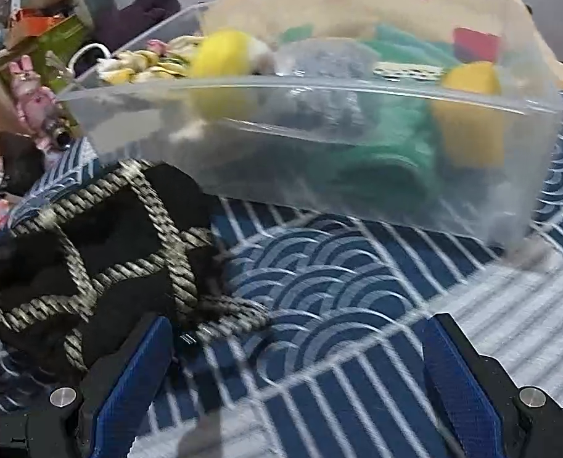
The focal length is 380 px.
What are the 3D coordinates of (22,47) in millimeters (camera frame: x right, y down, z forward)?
(-1093, -751, 1190)

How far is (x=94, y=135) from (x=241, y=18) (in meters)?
0.163

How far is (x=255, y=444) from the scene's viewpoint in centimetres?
11.9

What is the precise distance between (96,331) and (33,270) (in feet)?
0.164

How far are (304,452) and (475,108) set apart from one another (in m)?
0.127

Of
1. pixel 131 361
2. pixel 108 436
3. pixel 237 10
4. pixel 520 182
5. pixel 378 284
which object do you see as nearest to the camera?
pixel 108 436

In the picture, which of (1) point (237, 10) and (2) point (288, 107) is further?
(1) point (237, 10)

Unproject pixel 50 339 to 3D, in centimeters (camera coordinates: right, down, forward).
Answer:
(-10.1, 4.8, 13.9)

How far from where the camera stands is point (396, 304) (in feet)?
0.476

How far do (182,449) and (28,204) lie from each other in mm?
236

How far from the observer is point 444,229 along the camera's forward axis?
15.8 cm

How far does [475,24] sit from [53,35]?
1634 mm

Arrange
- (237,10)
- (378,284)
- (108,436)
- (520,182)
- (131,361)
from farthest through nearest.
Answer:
(237,10), (378,284), (520,182), (131,361), (108,436)

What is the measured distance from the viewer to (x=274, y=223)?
0.189m

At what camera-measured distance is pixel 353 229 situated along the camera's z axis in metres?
0.175

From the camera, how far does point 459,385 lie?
0.268ft

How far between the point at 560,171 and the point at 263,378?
18.8 cm

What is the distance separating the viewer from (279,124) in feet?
0.494

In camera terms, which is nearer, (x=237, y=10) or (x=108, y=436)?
(x=108, y=436)

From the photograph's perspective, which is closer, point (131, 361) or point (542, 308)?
point (131, 361)

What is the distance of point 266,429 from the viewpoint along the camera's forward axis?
122 millimetres

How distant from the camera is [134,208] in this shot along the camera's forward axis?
16.1 cm

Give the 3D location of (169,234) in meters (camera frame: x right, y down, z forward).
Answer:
(-0.047, 0.002, 0.155)
